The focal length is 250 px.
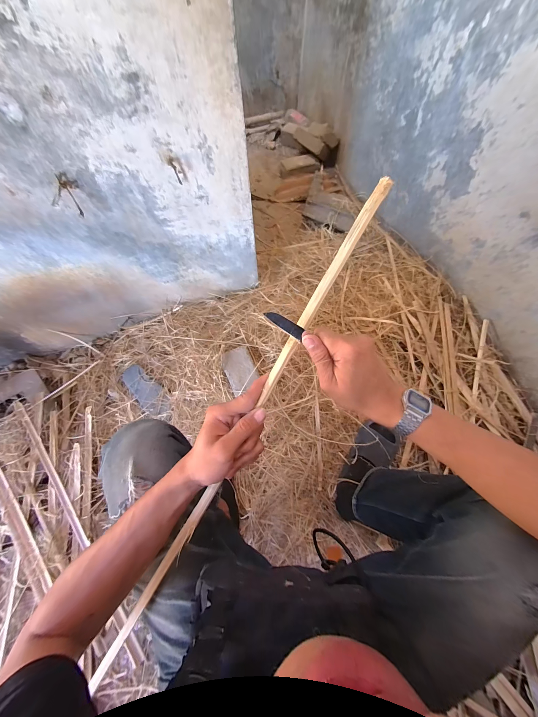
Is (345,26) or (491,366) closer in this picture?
(491,366)

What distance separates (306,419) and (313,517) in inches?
10.96

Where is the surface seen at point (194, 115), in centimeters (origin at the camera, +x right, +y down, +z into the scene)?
(-16.2, -52.5, 54.8)

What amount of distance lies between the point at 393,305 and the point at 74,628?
1.049 metres

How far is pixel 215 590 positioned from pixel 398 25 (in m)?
1.683

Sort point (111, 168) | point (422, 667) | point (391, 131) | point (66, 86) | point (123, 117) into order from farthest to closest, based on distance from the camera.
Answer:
point (391, 131) → point (111, 168) → point (123, 117) → point (66, 86) → point (422, 667)

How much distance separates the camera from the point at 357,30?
3.523 feet

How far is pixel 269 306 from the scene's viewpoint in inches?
39.85

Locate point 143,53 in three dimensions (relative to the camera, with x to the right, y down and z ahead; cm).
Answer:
(-22.4, -54.3, 45.3)

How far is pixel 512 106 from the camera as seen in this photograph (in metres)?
0.673

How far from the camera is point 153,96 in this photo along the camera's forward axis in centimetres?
50.2

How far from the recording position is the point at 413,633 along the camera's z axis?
0.337m

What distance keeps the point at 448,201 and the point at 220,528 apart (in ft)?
3.983

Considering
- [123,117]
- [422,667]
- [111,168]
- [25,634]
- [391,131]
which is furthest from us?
[391,131]

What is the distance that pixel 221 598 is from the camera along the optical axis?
313 mm

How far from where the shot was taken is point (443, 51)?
795mm

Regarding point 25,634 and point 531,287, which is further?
point 531,287

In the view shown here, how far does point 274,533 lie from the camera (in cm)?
74.3

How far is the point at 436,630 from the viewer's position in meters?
0.324

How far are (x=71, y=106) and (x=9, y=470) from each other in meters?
0.992

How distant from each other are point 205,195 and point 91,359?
0.763 m

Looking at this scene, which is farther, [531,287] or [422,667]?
[531,287]

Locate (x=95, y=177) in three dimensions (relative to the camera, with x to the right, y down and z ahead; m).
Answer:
(-0.400, -0.418, 0.586)
